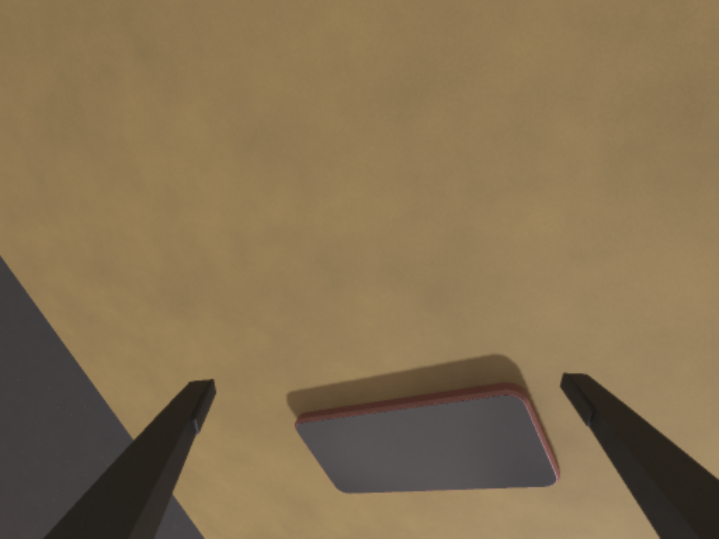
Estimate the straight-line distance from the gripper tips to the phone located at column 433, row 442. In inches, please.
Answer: 4.9 inches
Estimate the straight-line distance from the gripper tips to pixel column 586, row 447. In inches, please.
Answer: 5.7 inches
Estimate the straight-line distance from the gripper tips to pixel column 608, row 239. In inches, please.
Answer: 4.0 inches
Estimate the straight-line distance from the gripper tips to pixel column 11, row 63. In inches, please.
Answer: 9.2 inches
